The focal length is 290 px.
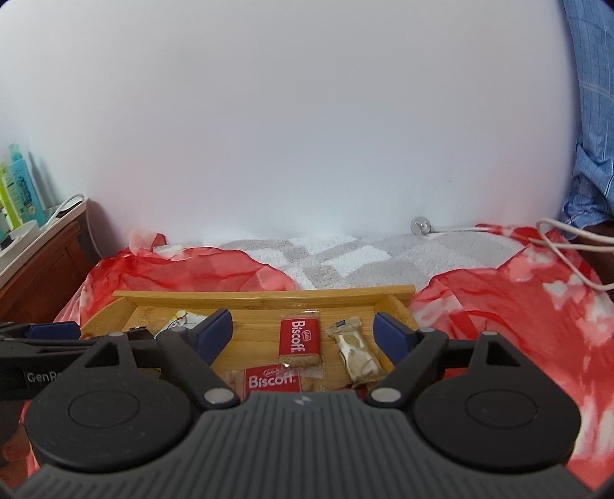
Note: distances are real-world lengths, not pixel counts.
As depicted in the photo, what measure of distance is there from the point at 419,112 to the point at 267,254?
30.1cm

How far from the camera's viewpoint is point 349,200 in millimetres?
439

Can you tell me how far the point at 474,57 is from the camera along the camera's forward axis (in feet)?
0.938

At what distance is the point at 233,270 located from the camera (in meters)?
0.382

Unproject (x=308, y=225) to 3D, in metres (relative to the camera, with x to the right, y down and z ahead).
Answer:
(0.005, -0.033, 0.471)

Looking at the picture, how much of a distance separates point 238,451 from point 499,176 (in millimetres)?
494

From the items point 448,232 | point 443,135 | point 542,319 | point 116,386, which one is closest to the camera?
point 116,386

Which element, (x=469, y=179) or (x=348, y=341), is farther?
(x=469, y=179)

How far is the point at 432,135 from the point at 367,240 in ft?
0.626

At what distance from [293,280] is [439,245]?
0.221 m

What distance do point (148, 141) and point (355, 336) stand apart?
0.440 m

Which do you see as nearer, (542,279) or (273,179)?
(542,279)

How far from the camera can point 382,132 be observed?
375 mm

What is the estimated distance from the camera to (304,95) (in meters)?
0.359

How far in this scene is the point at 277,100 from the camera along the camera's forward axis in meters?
0.366

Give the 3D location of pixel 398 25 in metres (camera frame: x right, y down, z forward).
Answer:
(0.125, -0.295, 0.284)

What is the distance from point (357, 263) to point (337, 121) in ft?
0.650

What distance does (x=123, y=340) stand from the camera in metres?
0.077

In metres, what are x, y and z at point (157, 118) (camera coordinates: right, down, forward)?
(-0.241, -0.208, 0.390)

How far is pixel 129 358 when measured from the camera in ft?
0.223

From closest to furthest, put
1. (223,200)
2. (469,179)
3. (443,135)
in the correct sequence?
(443,135) → (469,179) → (223,200)

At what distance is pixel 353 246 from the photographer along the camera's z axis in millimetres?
423
